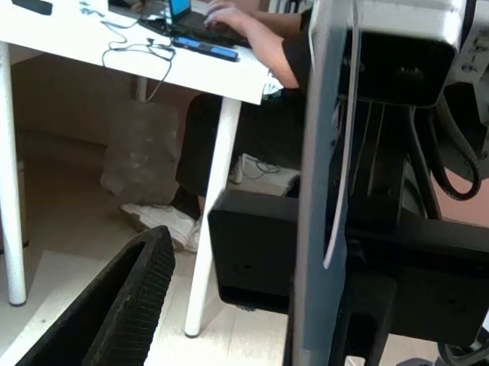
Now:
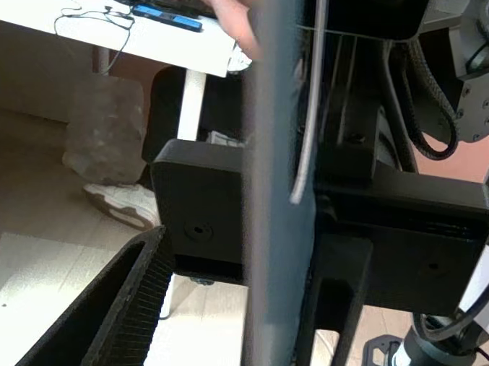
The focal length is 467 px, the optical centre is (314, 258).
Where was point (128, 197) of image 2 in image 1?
[162, 218]
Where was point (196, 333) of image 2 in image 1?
[226, 350]
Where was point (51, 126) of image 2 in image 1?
[91, 149]
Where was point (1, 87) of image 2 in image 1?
[46, 113]
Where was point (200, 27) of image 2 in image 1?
[236, 57]
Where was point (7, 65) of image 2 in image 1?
[53, 92]
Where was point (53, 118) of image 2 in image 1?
[93, 142]
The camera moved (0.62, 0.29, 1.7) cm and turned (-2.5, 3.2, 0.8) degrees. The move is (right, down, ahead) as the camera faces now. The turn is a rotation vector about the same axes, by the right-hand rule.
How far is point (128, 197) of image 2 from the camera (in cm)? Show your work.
Match in image 1: (162, 218)
Lens distortion: small
Corrected for the turn = (162, 218) rotated by (2.5, -3.2, -0.8) degrees = (131, 199)
Parallax in x = 131 − 128 = 3 px, too small to triangulate
Depth ≈ 151.9 cm
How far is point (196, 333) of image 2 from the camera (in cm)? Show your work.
Match in image 1: (226, 350)
Lens distortion: small
Corrected for the turn = (226, 350) rotated by (2.5, -3.2, -0.8) degrees = (201, 331)
Parallax in x = 201 − 196 = 5 px, too small to triangulate
Depth ≈ 129.1 cm
